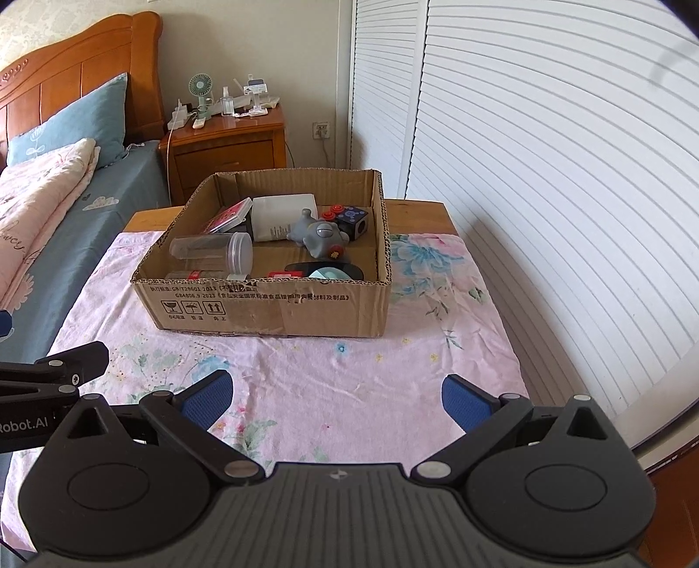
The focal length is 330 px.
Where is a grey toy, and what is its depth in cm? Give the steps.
Position in the image: (323, 239)
Edge pixels: (312, 256), (333, 223)
Apparent span = sqrt((333 - 312)^2 + (256 - 223)^2) = 39 px
Real span: about 4.3 cm
Depth = focal length * real span / apparent span = 330 * 4.3 / 39 = 36.4 cm
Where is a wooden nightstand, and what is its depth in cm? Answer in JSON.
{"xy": [229, 144], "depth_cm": 103.9}
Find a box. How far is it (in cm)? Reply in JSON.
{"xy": [268, 306], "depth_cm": 29.2}
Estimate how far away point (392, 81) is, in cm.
83.5
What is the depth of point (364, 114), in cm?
118.5
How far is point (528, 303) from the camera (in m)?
0.454
